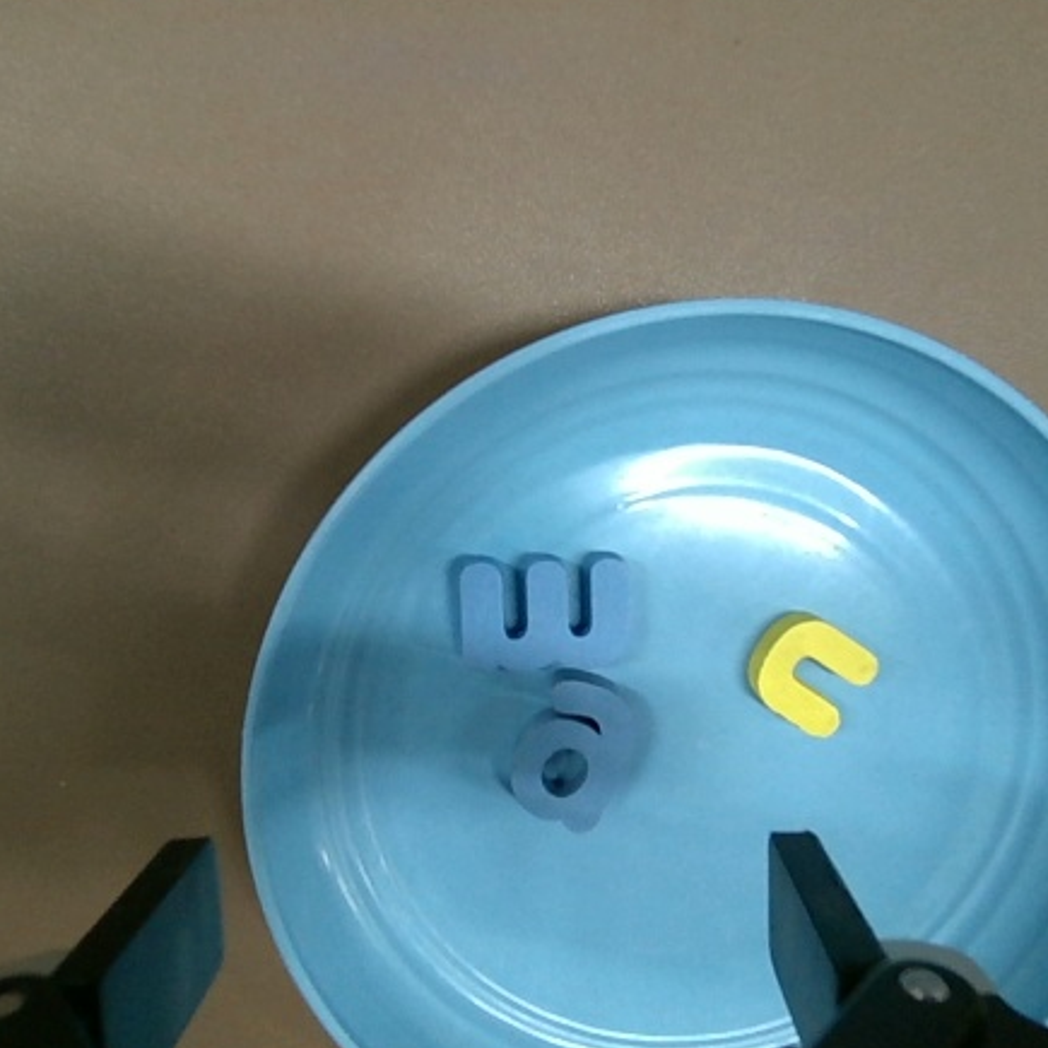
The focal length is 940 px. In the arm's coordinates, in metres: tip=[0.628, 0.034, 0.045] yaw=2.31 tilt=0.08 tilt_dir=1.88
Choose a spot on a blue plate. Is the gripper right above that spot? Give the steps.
Blue plate: at (779, 456)
Spot straight below the gripper: (491, 745)
Gap right in the picture ≈ 0.064 m
Gap up in the picture ≈ 0.064 m
Picture right, in the arm's axes = (cos(yaw), sin(yaw)) = (cos(2.31), sin(2.31)) = (-0.674, 0.739)
Picture up, in the arm's axes = (-sin(yaw), cos(yaw)) = (-0.739, -0.674)
Move = gap right × picture right + gap up × picture up = 0.064 × (-0.674, 0.739) + 0.064 × (-0.739, -0.674) = (-0.090, 0.004) m
Target = tip + move = (0.628, 0.034) + (-0.090, 0.004) = (0.538, 0.038) m
Length of the move = √((-0.090)² + 0.004²) = 0.090 m
Lined up (within 0.02 m)? 0.090 ≥ 0.02, so no
